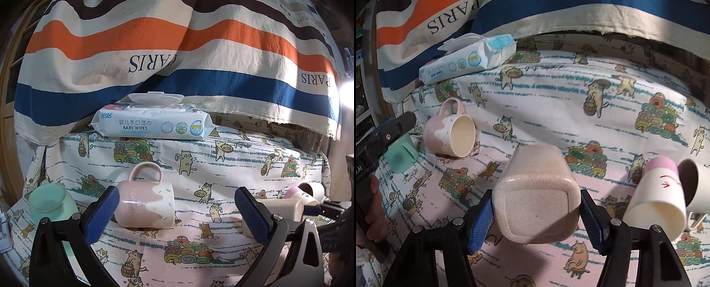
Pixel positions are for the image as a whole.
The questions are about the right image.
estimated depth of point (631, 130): 18cm
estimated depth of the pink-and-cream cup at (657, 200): 9cm
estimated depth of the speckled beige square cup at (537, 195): 9cm
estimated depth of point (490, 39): 22cm
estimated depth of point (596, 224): 7cm
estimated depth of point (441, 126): 23cm
